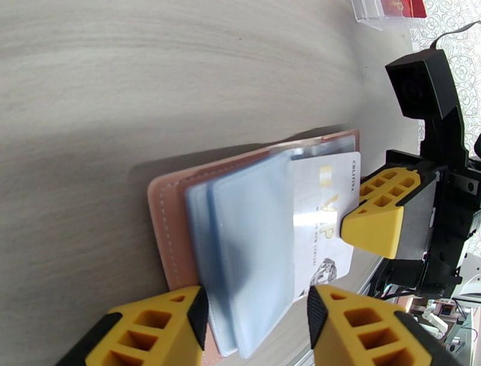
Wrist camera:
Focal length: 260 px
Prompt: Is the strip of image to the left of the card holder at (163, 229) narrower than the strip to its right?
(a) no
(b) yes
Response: (b) yes

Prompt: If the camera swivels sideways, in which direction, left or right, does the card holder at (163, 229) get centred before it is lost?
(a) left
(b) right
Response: (a) left

